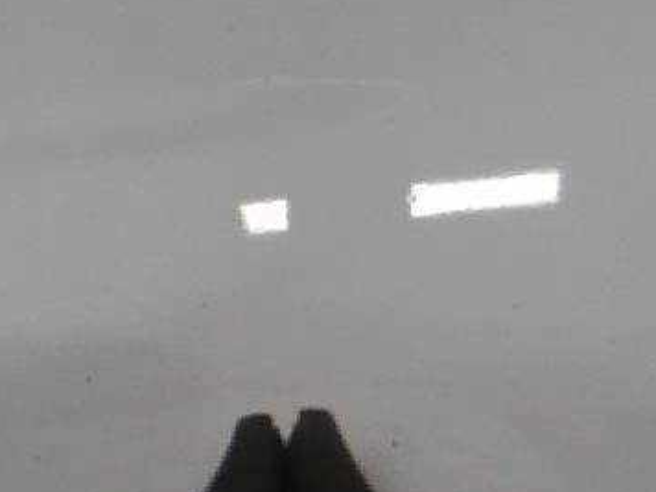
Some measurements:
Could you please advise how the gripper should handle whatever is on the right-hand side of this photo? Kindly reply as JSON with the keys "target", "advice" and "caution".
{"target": "long bright white strip", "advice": "Check whether it is a real object first; if it is, approach slowly and close gently across its narrow side.", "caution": "It may only be a patch of light or a reflection, with nothing to grasp."}
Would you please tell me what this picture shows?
A plain, pale grey surface with a small bright white patch, a longer bright white strip to its right, and two dark gripper fingertips at the bottom edge.
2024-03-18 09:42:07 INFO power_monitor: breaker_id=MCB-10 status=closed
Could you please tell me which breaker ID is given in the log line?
It is MCB-10.
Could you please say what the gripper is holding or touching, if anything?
The gripper doesn't appear to be holding anything, and I can't tell whether it is touching the surface.
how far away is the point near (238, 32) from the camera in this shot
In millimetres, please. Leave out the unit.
157
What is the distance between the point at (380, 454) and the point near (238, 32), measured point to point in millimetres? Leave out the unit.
80
